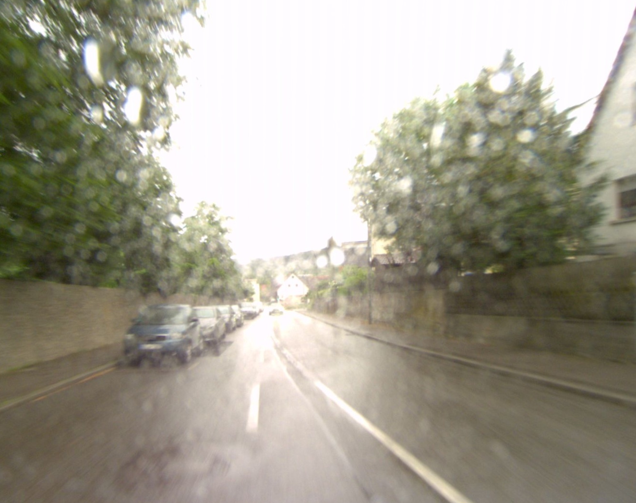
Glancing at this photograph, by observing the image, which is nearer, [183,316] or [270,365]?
[270,365]

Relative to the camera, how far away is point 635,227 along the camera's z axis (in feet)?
47.8

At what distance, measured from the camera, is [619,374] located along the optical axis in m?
8.72

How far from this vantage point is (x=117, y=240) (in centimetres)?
1494

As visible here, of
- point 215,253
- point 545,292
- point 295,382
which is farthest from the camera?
point 215,253

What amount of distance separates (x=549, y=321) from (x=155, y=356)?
9.60 m

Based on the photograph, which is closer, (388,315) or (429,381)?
(429,381)

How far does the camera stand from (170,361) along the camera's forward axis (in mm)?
10165

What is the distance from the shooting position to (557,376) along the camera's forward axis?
339 inches

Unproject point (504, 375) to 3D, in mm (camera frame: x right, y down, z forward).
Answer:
(3668, 2505, 8993)

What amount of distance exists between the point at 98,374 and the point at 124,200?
25.1ft

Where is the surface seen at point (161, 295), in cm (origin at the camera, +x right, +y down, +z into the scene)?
(-879, 246, 2339)

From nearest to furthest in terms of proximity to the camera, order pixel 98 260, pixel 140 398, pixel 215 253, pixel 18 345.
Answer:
pixel 140 398 < pixel 18 345 < pixel 98 260 < pixel 215 253

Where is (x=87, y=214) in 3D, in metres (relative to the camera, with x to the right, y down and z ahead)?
(-5.43, -0.86, 9.85)

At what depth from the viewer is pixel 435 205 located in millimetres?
17089

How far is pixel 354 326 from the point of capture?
2542 cm

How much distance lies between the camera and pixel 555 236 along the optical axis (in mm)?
12040

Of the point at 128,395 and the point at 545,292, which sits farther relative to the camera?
the point at 545,292

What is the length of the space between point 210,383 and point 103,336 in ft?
27.2

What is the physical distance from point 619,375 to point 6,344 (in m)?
12.8

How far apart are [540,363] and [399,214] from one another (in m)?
9.15

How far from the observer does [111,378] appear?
9.19 metres

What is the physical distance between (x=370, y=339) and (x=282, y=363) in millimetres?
6782
